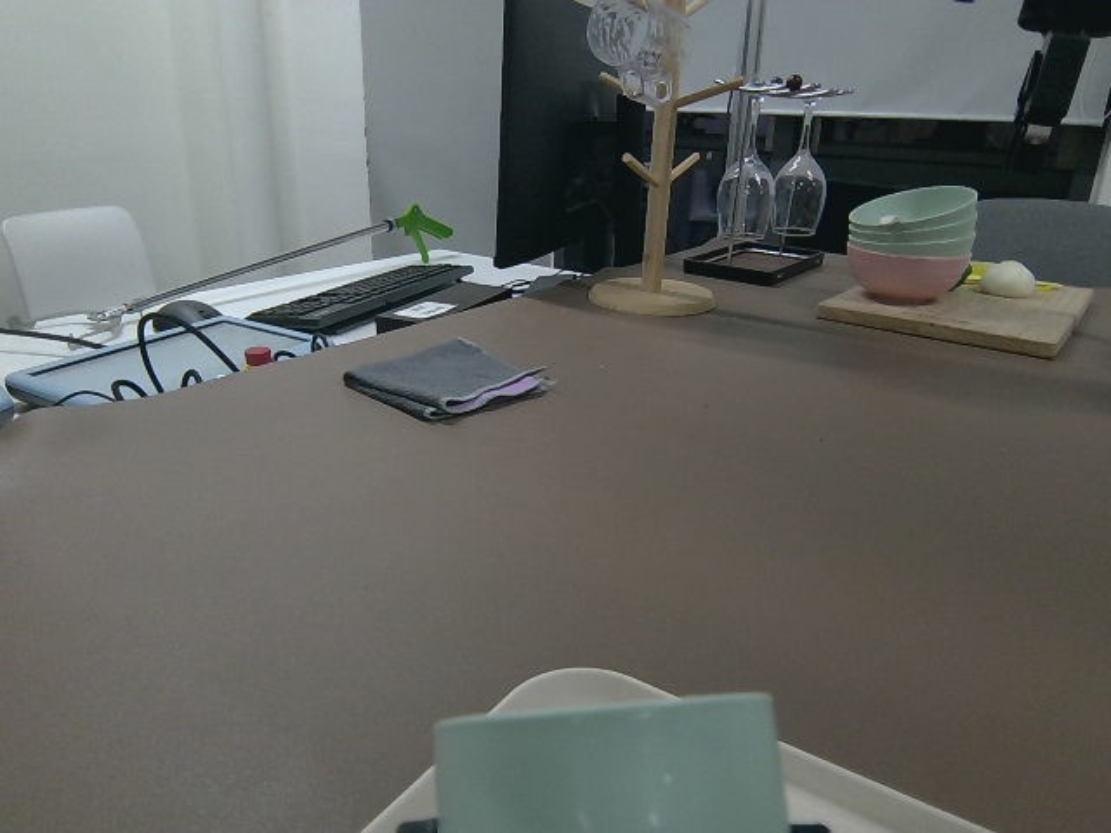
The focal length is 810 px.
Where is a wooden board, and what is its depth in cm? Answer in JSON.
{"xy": [1032, 325], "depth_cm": 84.0}
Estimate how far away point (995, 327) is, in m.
0.827
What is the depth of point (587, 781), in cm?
11.8
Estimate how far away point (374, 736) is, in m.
0.301
